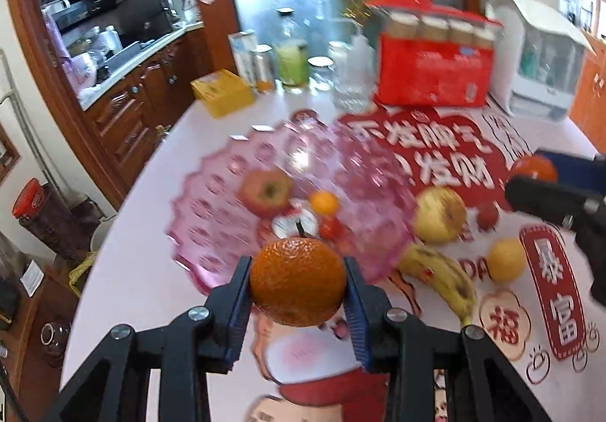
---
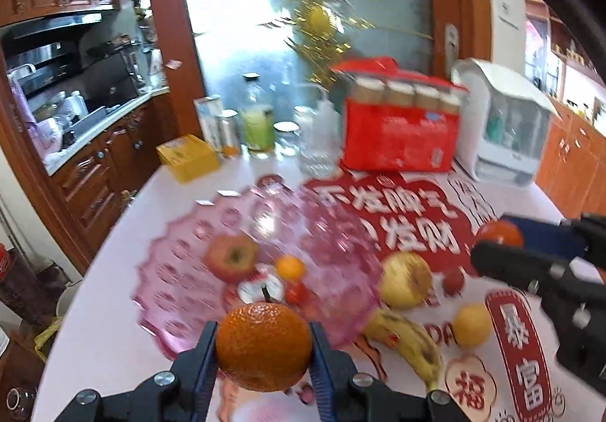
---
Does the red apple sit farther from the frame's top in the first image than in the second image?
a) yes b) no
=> b
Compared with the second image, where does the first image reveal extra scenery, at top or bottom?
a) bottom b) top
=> a
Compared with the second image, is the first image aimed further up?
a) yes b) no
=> b
